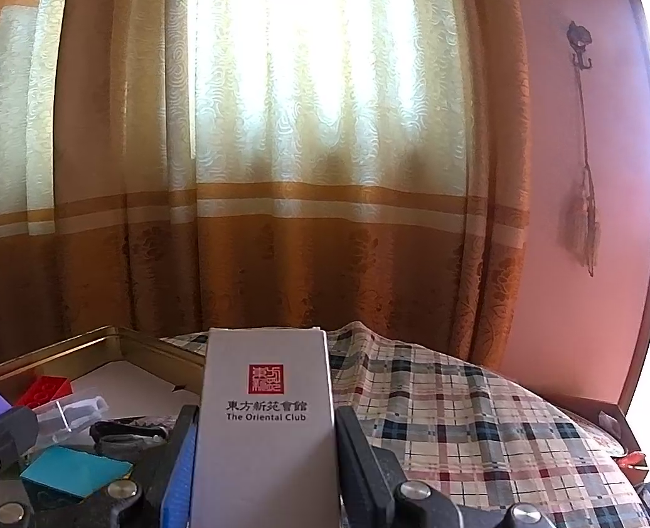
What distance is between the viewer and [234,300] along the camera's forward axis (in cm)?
75.4

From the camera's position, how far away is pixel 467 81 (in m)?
0.59

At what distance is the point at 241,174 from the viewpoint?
725mm

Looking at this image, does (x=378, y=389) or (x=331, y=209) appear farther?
(x=331, y=209)

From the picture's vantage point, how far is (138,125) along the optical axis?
0.71 metres

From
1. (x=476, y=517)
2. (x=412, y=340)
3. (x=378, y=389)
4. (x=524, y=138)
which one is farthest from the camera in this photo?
(x=412, y=340)

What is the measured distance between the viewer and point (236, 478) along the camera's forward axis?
0.291 ft

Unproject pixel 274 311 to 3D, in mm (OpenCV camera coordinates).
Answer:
(-98, 92, 741)

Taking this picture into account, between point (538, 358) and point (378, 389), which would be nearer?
point (378, 389)

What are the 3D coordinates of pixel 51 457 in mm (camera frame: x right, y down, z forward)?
(-161, 112, 164)

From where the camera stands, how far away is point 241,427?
0.329 ft

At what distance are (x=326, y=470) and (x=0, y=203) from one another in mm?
1130

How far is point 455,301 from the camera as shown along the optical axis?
673mm

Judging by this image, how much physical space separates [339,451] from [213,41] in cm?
78.2

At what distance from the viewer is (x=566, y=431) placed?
10.52 inches

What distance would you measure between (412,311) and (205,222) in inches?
17.04

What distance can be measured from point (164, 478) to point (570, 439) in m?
0.33
